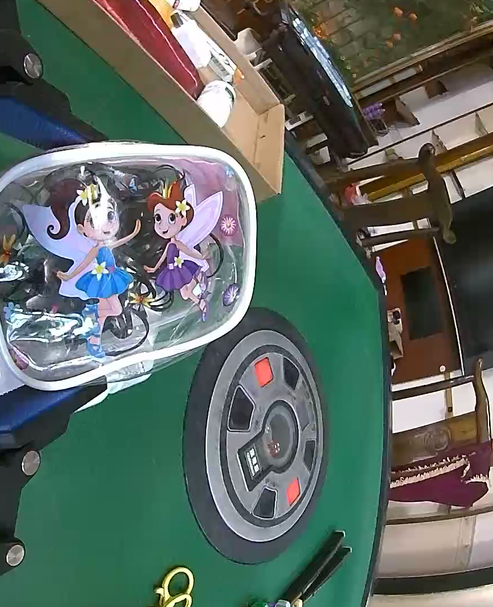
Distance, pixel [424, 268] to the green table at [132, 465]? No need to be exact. approximately 260cm
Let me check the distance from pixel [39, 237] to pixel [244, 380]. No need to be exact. approximately 21cm
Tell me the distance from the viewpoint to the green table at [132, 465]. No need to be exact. approximately 17cm
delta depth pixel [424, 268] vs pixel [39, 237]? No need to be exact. approximately 226cm
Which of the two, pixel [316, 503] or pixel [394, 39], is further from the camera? pixel [394, 39]
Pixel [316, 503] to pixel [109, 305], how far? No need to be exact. approximately 34cm
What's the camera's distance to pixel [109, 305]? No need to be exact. approximately 10cm
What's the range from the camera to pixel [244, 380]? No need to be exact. approximately 27cm
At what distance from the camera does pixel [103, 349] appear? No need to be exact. approximately 10cm
